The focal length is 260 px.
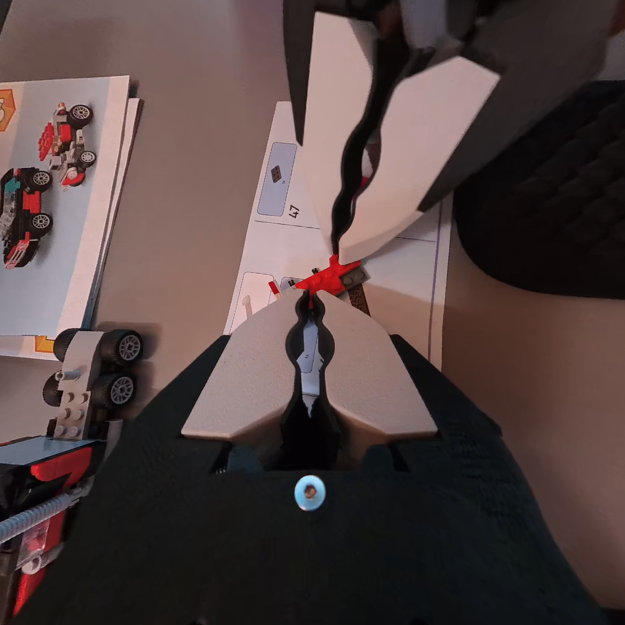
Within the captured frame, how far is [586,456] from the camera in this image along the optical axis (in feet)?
0.43

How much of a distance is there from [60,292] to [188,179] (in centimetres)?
11.1

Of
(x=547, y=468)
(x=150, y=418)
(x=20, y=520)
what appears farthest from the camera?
(x=547, y=468)

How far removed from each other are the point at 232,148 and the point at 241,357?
167 millimetres

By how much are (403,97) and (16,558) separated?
22.0 cm

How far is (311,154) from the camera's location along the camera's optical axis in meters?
0.11

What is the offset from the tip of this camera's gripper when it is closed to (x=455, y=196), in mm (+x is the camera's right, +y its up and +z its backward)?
(89, 62, -18)

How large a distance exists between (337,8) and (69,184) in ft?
0.69

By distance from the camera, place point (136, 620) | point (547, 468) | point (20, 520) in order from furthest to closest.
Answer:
1. point (547, 468)
2. point (20, 520)
3. point (136, 620)

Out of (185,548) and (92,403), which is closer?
(185,548)

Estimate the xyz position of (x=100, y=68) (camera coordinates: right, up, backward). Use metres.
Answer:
(-0.169, 0.194, -0.209)

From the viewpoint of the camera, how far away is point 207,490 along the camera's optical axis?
50 mm

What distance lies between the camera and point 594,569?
123 millimetres

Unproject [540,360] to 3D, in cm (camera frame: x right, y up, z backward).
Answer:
(12.4, -2.6, -14.2)

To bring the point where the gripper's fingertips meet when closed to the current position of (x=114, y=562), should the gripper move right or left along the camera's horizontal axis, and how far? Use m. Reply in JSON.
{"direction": "left", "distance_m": 0.031}

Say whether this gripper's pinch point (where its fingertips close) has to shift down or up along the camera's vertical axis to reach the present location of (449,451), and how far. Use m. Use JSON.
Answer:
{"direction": "down", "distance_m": 0.041}

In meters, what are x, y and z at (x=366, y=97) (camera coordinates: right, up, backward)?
(0.018, 0.074, -0.090)

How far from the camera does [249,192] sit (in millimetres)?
177

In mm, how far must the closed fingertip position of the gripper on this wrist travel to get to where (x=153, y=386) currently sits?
110

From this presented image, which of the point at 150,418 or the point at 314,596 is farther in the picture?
the point at 150,418

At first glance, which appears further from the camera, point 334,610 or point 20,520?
point 20,520

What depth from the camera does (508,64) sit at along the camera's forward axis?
6.6 centimetres

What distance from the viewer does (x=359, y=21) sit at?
8.3 centimetres

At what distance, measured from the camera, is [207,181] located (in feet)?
0.59

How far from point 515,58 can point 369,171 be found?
104mm

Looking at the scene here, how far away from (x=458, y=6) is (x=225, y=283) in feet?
0.49

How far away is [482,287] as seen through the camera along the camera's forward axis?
153mm
